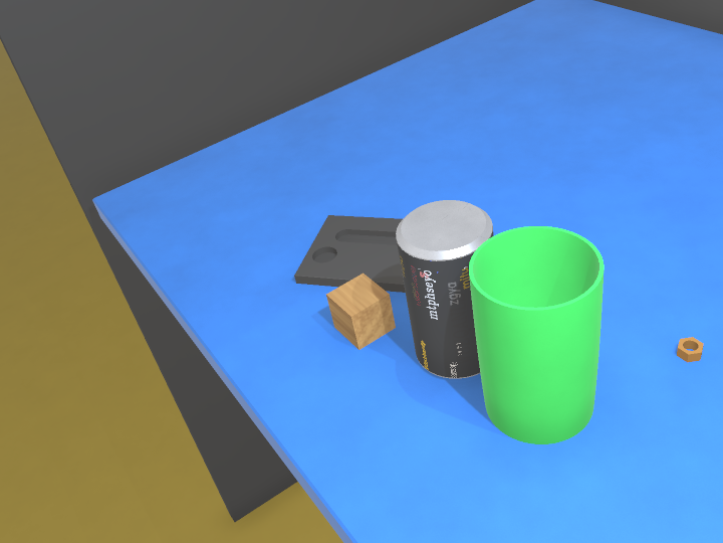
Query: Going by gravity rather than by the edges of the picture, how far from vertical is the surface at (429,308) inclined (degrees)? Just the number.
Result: 0
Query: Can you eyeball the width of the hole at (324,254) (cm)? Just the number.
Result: 2.3
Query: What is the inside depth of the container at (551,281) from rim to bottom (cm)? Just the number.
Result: 11.9
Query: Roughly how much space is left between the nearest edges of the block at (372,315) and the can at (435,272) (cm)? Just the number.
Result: 2.6
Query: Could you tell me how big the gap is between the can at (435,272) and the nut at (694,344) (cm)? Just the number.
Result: 12.5
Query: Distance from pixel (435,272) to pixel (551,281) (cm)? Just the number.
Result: 8.1
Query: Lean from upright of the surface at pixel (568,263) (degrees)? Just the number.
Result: 0
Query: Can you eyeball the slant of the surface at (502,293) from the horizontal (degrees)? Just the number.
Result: 89
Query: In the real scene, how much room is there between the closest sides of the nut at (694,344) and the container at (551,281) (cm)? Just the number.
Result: 7.0
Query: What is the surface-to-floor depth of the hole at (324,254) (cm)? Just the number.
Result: 0.7
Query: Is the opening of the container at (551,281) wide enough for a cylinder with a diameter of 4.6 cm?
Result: Yes
